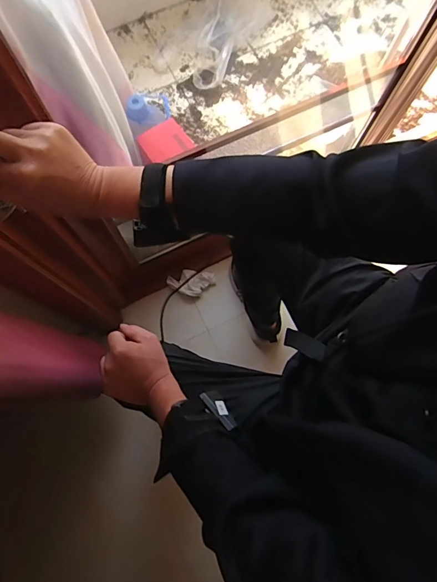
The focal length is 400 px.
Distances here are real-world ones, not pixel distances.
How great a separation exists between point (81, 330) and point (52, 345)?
0.350 m

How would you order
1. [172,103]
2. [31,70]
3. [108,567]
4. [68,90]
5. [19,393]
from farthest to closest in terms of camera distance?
[172,103], [108,567], [68,90], [31,70], [19,393]

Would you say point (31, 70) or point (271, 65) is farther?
point (271, 65)

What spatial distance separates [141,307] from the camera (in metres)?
1.179

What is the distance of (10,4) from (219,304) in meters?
0.841

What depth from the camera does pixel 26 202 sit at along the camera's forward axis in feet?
1.396

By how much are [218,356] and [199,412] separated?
2.202ft

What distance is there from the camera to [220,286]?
119.5 centimetres

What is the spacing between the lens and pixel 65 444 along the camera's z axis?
3.869ft

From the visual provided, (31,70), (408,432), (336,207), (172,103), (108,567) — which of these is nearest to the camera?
(408,432)

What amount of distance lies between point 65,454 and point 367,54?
5.526ft

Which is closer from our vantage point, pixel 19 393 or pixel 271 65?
pixel 19 393

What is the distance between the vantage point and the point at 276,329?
1.060m

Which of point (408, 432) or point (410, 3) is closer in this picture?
point (408, 432)

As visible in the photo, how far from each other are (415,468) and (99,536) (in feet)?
3.739

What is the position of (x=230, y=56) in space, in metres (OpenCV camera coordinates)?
(0.044, -0.831, 1.426)

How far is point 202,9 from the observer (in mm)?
1447

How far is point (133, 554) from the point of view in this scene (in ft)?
3.677

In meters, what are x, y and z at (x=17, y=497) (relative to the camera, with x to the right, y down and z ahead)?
(-0.539, 0.553, 1.080)

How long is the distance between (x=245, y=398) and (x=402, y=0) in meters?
1.703

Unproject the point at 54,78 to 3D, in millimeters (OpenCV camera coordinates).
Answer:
(-247, -320, 607)

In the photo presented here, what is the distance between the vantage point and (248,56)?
57.06 inches

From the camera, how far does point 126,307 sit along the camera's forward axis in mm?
1175
